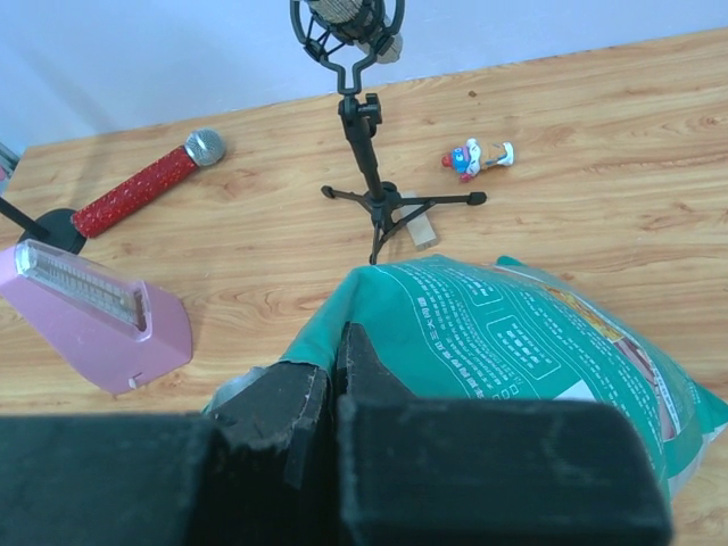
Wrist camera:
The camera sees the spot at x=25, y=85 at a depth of 72.9 centimetres.
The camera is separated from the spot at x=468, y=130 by 61.9 centimetres.
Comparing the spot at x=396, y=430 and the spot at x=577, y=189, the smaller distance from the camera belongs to the spot at x=396, y=430.
